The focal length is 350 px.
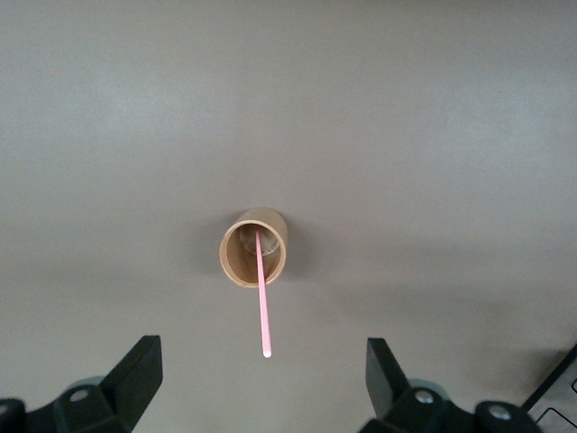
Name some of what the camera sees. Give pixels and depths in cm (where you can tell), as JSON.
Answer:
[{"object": "chopstick", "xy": [262, 299], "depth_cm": 38.8}, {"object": "tan cup", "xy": [253, 248]}]

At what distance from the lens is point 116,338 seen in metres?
0.56

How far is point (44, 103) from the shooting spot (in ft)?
1.65

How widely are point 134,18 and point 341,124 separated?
0.32 metres

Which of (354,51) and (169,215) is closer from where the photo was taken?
(354,51)

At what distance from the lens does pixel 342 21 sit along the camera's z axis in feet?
1.57

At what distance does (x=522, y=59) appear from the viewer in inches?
18.99

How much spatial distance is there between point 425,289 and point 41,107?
0.64 m

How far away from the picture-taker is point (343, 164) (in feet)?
1.68

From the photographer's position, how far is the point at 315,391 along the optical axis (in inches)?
22.69

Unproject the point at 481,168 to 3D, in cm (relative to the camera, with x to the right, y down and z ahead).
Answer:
(28.1, -7.3, 50.9)

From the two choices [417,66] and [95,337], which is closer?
[417,66]

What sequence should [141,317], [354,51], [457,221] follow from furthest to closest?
[141,317] → [457,221] → [354,51]

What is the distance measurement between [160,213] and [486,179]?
0.49m

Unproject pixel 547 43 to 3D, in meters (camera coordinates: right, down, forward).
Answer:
(0.355, -0.241, 0.479)

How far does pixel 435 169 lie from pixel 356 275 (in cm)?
19.7

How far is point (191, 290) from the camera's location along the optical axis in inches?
21.61

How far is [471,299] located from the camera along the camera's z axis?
0.54m
